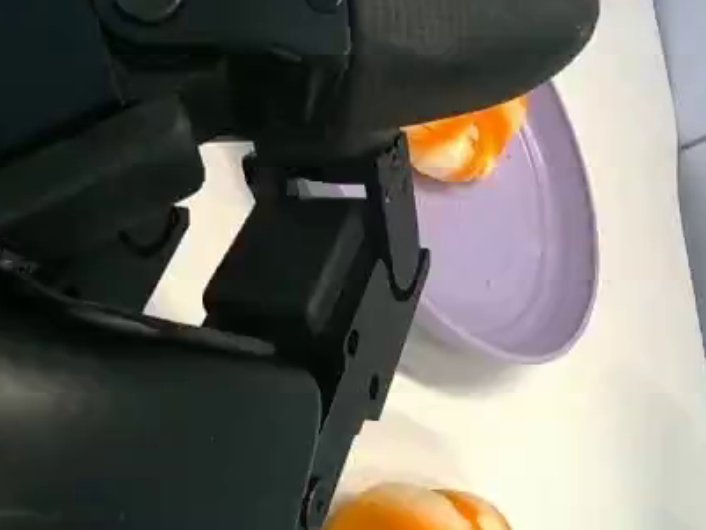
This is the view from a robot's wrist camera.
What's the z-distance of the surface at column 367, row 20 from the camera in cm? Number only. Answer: 7.6
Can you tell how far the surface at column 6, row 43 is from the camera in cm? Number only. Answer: 6.5
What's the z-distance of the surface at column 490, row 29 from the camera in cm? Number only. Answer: 8.4
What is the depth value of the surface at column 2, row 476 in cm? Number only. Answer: 5.1
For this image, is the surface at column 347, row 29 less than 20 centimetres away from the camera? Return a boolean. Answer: true
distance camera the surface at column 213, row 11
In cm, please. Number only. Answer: 7.2
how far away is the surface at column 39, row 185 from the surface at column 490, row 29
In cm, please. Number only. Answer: 5.5
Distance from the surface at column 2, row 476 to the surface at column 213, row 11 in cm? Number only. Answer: 4.9
